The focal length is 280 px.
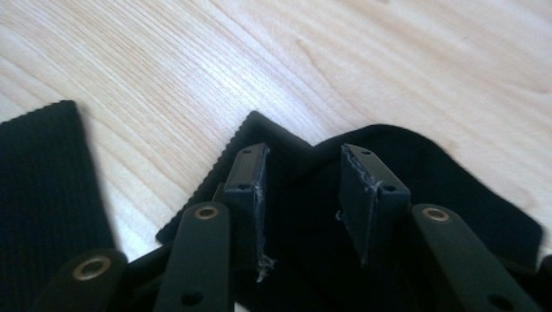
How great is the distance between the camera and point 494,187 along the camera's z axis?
0.433ft

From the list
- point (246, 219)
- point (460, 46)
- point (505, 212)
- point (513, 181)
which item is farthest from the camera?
point (460, 46)

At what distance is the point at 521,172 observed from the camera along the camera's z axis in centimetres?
13.7

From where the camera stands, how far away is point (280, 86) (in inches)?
5.77

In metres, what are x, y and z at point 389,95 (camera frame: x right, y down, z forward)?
(0.060, -0.031, 0.147)

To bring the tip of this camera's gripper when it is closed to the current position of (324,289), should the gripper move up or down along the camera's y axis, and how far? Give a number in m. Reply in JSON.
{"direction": "down", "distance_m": 0.040}

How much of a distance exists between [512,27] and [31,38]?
269 mm

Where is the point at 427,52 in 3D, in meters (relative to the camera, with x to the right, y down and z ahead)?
(0.085, -0.057, 0.156)

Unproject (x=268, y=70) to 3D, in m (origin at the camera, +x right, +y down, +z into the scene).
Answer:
(-0.004, -0.045, 0.149)

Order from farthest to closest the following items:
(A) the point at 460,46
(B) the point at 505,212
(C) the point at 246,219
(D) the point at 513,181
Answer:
(A) the point at 460,46, (D) the point at 513,181, (B) the point at 505,212, (C) the point at 246,219

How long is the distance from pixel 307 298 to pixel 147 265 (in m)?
0.058

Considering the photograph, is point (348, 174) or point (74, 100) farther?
point (74, 100)

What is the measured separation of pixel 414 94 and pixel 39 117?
18.3cm

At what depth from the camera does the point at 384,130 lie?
136mm

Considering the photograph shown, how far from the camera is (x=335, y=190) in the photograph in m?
0.111

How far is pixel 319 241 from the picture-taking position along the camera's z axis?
0.103m

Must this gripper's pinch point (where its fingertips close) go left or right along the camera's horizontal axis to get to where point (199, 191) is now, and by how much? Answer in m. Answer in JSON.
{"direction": "left", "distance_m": 0.041}

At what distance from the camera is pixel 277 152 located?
4.70 inches

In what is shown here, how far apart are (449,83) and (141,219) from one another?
16.8 centimetres

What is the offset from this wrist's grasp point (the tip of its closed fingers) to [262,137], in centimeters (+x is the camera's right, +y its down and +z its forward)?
(-1.5, -1.5, 1.3)

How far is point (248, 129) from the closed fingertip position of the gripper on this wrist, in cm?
3.6

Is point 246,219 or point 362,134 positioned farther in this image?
point 362,134

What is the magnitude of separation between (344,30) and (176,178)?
0.397 feet

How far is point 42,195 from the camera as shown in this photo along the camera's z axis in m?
0.121

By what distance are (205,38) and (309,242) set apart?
12.0cm

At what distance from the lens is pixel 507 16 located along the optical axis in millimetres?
166
